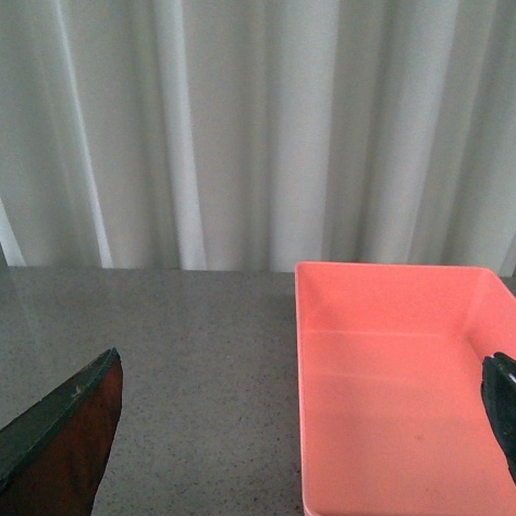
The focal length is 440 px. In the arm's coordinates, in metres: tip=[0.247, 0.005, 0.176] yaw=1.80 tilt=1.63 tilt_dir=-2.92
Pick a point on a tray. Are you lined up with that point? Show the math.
Tray: at (401, 446)
Going straight down, the gripper lands: below the image
Error right in the image ≈ 0.128 m
Error up in the image ≈ 0.223 m
Image right, in the arm's axes = (cos(yaw), sin(yaw)) = (cos(1.80), sin(1.80)) = (-0.227, 0.974)
Image up, in the arm's axes = (-sin(yaw), cos(yaw)) = (-0.974, -0.227)
Move = error right × image right + error up × image up = 0.128 × (-0.227, 0.974) + 0.223 × (-0.974, -0.227) = (-0.246, 0.074) m
Goal = tip + move = (0.247, 0.005) + (-0.246, 0.074) = (0.001, 0.079) m
Distance to move = √((-0.246)² + 0.074²) = 0.257 m
Lined up (within 0.02 m)? 0.257 ≥ 0.02, so no
